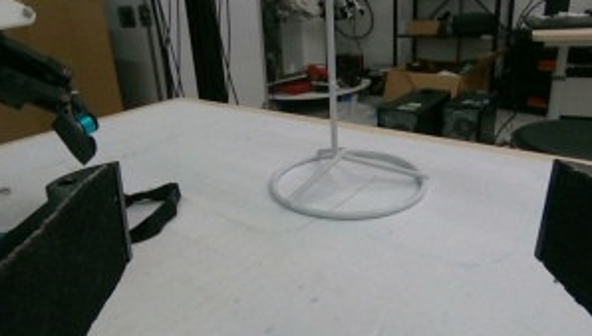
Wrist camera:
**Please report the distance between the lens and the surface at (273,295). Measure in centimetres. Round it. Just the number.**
25

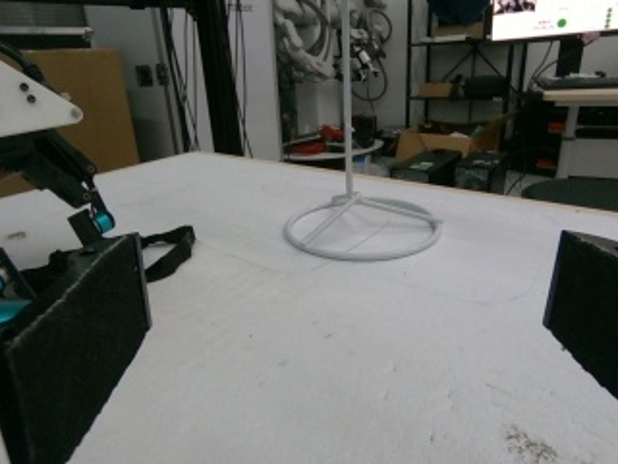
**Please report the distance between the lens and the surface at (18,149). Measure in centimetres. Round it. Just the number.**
26

